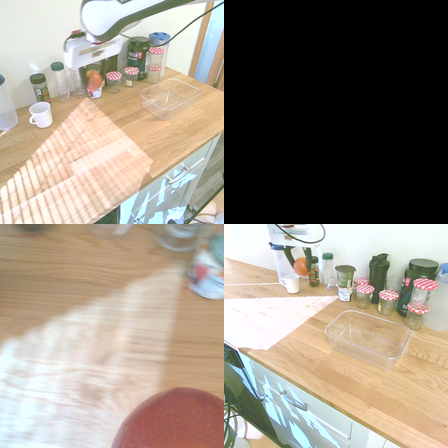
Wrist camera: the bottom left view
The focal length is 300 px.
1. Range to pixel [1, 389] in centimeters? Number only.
35.0
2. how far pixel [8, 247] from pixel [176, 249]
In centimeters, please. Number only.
21.5
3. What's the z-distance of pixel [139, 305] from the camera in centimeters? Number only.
37.6
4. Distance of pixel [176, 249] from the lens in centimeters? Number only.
39.0
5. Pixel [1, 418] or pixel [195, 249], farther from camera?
pixel [195, 249]
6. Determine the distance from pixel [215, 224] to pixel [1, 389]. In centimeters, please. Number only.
29.1
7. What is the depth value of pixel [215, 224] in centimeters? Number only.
30.9
